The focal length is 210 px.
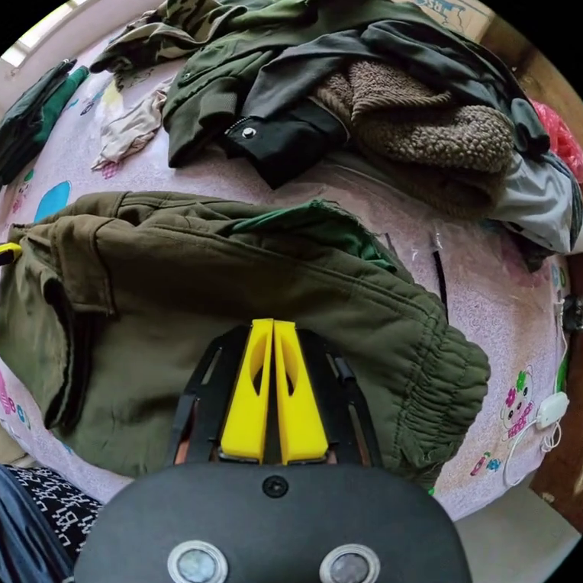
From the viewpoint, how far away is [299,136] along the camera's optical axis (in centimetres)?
17.7

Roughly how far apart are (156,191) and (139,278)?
10.7 cm

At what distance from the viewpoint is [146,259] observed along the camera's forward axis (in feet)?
0.518

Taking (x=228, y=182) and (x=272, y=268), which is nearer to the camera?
(x=272, y=268)

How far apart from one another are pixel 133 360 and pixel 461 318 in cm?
40.6

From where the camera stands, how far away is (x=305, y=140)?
0.179 m

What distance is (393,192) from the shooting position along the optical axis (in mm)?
230

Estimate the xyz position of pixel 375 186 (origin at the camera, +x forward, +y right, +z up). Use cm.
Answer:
(23.4, 10.1, 12.7)

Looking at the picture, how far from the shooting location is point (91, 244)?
14.9 cm

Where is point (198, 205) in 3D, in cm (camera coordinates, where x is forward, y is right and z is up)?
(18.5, -8.7, 8.4)

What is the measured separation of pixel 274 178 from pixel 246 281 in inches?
4.36

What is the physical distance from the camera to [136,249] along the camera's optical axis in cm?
15.2

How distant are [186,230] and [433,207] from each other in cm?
26.3

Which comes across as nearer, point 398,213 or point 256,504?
point 256,504

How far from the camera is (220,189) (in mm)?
240

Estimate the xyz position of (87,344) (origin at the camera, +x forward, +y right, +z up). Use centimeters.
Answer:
(18.6, -25.8, -5.9)

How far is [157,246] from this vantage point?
0.151 metres

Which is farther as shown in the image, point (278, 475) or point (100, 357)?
point (100, 357)

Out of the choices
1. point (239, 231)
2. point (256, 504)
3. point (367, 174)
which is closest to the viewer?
point (256, 504)

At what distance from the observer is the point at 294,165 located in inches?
7.53

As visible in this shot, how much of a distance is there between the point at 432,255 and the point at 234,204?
23.2cm

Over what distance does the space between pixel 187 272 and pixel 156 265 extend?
3.0cm

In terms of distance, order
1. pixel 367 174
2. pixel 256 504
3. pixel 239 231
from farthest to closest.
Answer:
pixel 367 174
pixel 239 231
pixel 256 504
